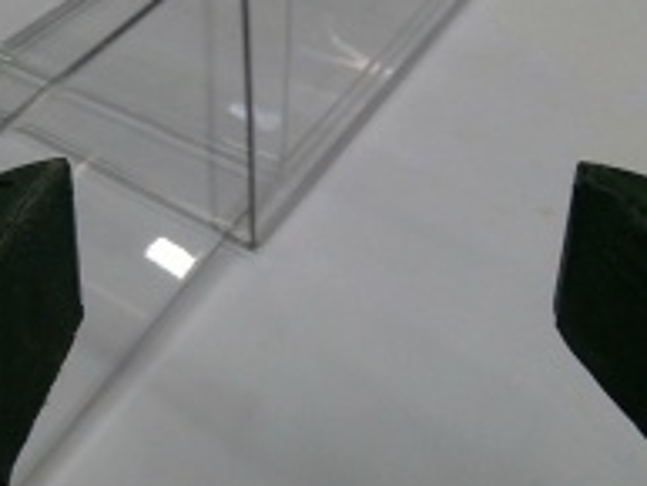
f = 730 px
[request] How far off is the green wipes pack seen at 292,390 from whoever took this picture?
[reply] not in view
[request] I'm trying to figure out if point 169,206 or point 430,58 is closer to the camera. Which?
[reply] point 169,206
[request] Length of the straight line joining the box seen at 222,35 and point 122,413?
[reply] 10.4 cm
